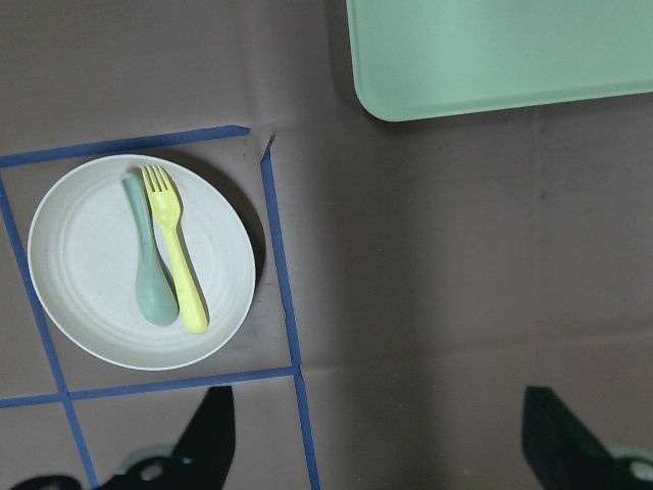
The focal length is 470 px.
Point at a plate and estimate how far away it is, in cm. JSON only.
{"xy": [83, 245], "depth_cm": 43.3}
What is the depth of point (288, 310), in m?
0.452
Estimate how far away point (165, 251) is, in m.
0.430
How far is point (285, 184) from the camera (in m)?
0.419
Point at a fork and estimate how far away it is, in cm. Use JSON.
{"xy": [161, 194], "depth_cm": 40.1}
